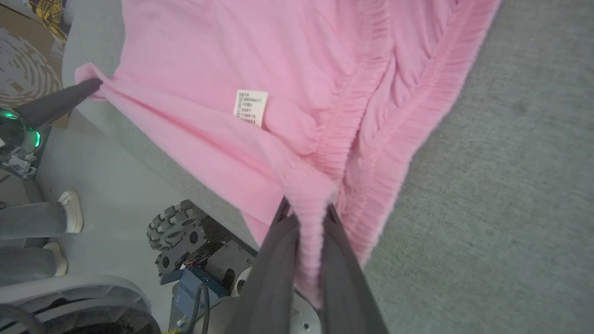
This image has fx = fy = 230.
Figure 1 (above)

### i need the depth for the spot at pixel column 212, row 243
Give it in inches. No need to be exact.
Estimated at 19 in.

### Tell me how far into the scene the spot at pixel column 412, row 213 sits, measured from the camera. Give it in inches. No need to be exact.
It's 4 in away.

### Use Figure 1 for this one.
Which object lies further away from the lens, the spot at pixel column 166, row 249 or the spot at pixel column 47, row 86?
The spot at pixel column 47, row 86, I'd say.

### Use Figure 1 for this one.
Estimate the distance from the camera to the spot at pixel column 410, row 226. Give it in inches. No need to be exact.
4 in or so.

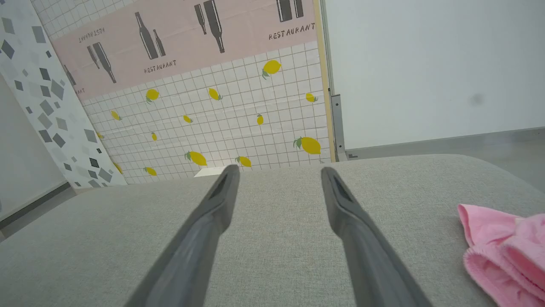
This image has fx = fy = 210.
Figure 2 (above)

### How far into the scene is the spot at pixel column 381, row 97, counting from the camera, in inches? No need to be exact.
Looks like 35 in.

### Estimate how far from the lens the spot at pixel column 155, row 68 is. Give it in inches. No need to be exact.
About 34 in.

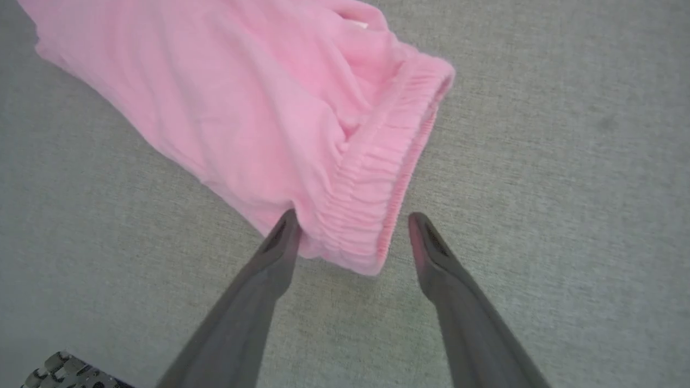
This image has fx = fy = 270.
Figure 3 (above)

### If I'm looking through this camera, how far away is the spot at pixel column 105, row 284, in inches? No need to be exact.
Looks like 7 in.

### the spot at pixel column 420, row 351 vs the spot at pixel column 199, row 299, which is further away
the spot at pixel column 199, row 299

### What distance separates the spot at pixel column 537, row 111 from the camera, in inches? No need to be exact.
It's about 5 in away.

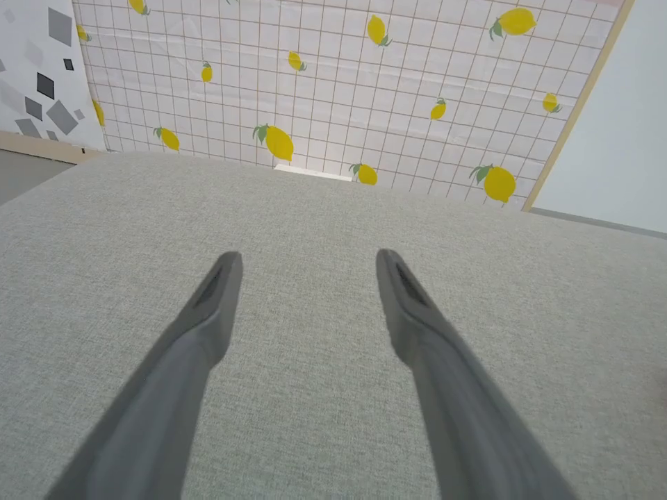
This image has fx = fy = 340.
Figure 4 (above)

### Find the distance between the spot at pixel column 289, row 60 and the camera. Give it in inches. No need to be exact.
It's about 30 in away.

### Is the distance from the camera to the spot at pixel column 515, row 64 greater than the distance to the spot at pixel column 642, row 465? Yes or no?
Yes

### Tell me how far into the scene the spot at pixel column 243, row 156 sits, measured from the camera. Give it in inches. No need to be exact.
The depth is 35 in.

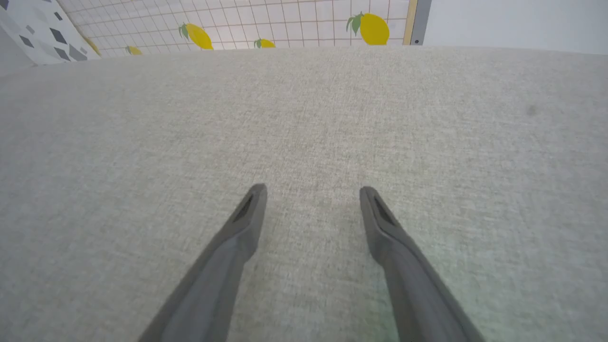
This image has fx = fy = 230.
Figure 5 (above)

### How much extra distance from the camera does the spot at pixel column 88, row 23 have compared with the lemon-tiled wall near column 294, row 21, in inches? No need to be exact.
It's 7 in deeper.

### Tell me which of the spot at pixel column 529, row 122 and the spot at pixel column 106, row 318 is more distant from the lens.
The more distant is the spot at pixel column 529, row 122.

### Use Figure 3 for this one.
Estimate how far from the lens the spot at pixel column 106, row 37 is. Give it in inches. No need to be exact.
Its depth is about 7 in.

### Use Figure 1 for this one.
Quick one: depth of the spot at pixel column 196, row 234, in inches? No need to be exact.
Roughly 20 in from the viewpoint.

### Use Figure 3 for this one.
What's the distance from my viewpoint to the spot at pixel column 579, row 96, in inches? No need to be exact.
Depth: 5 in.

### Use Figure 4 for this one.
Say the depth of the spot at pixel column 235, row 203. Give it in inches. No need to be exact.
That's 13 in.

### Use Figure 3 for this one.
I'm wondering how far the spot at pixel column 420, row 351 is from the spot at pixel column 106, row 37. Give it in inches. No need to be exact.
The distance is about 11 in.

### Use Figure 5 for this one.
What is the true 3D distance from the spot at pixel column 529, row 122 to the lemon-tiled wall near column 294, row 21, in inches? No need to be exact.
The distance is about 25 in.

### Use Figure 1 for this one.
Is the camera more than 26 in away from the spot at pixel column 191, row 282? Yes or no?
No

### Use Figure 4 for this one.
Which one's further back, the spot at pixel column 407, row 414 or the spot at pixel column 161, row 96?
The spot at pixel column 161, row 96 is the farther one.

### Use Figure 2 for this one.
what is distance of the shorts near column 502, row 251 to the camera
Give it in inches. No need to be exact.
Estimated at 7 in.

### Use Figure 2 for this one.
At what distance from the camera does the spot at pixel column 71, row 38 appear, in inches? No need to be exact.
Somewhere near 35 in.

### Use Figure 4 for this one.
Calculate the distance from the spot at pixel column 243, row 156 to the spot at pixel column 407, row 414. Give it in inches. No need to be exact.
About 33 in.

